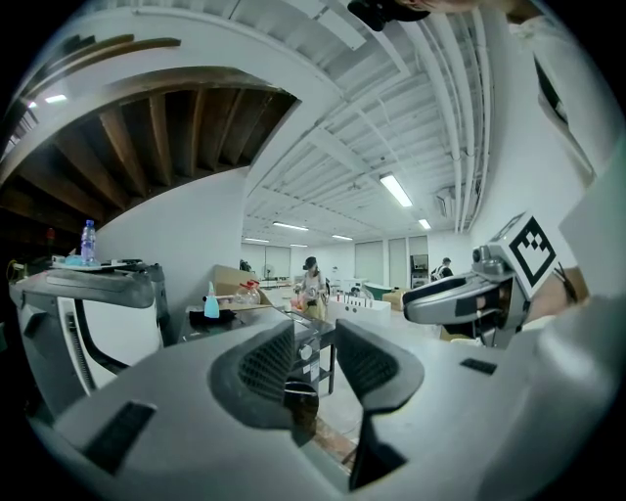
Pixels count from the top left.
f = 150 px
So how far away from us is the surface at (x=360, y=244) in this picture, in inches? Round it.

~236 in.

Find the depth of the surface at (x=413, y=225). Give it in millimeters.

~4541 mm.

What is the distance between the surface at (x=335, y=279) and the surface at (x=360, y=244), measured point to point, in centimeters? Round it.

~178 cm.

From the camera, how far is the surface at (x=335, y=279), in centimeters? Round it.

~598 cm.

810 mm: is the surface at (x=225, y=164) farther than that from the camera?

Yes.

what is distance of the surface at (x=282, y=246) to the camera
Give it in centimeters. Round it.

~666 cm.

